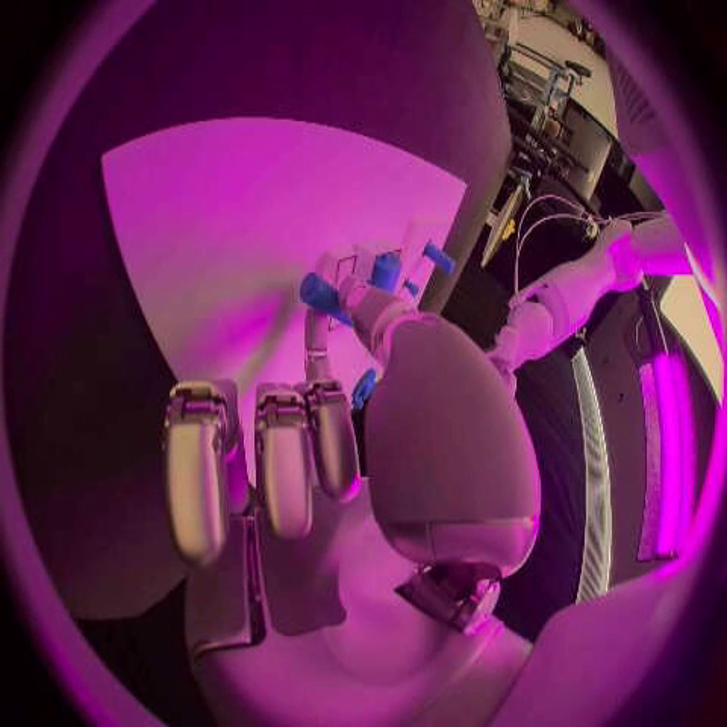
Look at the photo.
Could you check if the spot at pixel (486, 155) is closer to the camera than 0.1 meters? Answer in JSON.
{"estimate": false}
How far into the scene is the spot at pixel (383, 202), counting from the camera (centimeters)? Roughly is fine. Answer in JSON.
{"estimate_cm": 15}
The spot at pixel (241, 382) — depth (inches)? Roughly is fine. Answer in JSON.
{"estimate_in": 5}
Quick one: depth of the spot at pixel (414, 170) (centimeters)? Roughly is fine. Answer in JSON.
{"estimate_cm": 15}
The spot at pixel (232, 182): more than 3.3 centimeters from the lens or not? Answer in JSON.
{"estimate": true}
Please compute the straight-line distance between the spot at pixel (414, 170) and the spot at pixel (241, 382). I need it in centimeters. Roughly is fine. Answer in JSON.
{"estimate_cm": 21}
